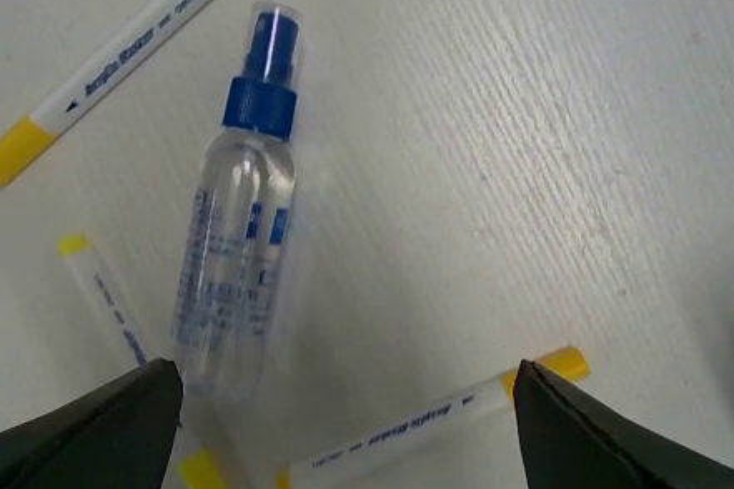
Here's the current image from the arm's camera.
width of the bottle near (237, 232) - 31 millimetres
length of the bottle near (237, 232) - 140 millimetres
